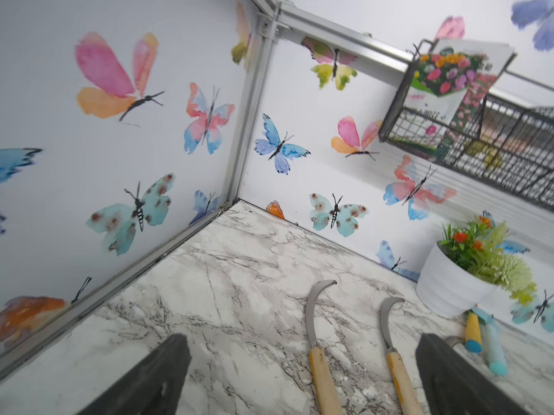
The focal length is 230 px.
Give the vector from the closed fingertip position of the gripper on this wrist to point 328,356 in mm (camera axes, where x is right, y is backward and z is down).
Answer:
(63, -222, 143)

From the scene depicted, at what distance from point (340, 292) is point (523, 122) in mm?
438

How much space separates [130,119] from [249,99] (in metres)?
0.276

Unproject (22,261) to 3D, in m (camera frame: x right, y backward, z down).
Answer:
(-0.265, -0.271, 0.053)

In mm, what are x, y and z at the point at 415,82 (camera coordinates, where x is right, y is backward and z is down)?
(224, -358, -188)

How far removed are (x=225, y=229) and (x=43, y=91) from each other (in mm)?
310

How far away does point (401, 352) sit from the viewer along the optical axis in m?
0.353

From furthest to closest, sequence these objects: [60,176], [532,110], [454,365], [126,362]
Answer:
[532,110] > [60,176] > [126,362] > [454,365]

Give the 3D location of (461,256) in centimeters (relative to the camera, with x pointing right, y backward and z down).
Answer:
(36.7, -42.9, 9.0)

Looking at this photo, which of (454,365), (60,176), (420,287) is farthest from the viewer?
(420,287)

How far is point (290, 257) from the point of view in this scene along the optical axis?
0.474 m

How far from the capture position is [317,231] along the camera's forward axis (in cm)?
61.4

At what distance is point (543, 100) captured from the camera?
0.376 metres

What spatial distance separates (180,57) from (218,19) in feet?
0.305

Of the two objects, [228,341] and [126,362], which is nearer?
[126,362]

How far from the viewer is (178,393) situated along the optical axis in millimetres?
90

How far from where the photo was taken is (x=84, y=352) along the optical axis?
250mm

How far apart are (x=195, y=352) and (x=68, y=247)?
0.648ft

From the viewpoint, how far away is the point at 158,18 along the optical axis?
0.299 meters

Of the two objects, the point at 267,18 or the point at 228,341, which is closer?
the point at 228,341

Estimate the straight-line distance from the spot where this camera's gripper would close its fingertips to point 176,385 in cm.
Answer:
4.7

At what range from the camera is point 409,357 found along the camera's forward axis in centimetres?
35.1

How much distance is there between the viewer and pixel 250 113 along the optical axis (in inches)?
21.50

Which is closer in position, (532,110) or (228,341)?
(228,341)

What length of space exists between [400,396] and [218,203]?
0.510 m

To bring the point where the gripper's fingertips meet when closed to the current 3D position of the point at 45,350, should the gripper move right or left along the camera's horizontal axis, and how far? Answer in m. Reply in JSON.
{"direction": "left", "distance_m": 0.231}

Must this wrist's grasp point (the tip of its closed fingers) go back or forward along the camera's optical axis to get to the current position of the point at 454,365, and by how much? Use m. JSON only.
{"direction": "back", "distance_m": 0.022}
